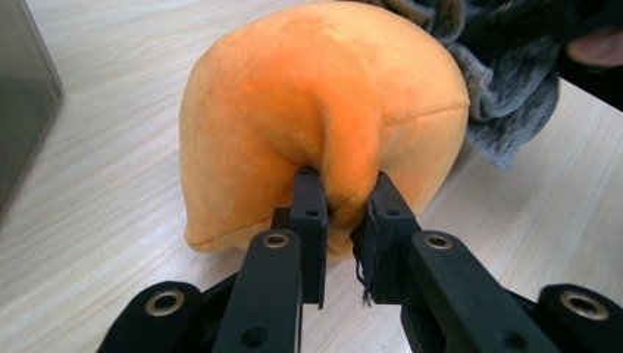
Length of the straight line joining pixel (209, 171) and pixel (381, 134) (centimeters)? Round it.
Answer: 6 centimeters
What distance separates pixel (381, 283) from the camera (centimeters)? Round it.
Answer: 8 centimeters
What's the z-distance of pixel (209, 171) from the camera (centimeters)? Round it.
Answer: 11 centimeters
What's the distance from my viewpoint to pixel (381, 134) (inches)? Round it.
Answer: 4 inches
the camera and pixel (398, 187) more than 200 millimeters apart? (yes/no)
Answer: no
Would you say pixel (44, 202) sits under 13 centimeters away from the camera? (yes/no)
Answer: no
